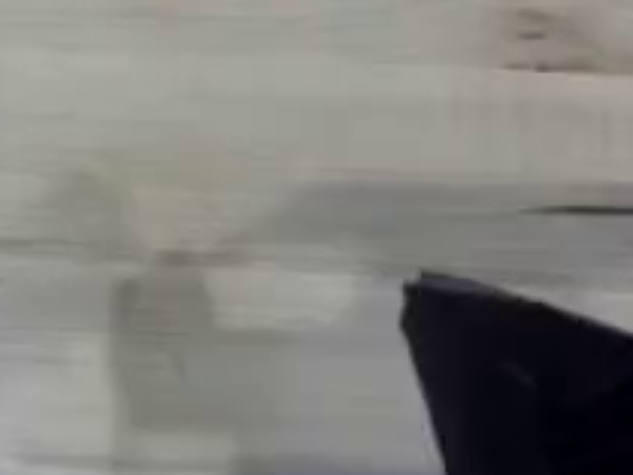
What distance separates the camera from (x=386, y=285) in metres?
0.481

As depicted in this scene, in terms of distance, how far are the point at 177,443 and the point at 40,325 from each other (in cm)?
7.7

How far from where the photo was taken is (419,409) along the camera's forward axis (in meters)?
0.481

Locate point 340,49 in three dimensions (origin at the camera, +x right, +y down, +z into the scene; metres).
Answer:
(0.009, -0.081, 0.482)

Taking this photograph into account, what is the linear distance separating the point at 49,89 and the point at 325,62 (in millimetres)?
119

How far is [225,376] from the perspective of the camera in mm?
473

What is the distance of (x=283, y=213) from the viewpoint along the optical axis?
47.7cm

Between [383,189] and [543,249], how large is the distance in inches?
2.82

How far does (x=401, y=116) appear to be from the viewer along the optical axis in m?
0.484

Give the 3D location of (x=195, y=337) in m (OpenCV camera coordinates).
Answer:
(-0.052, 0.043, 0.472)

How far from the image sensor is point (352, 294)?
47.9 centimetres

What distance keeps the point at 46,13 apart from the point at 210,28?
0.071 m

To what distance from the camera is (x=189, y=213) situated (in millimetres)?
473

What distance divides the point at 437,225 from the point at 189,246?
10.6cm

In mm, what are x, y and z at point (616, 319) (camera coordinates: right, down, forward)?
(123, 34, 491)

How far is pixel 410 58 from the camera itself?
48.5cm

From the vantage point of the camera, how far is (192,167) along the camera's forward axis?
474 millimetres

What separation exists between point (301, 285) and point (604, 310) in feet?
0.416
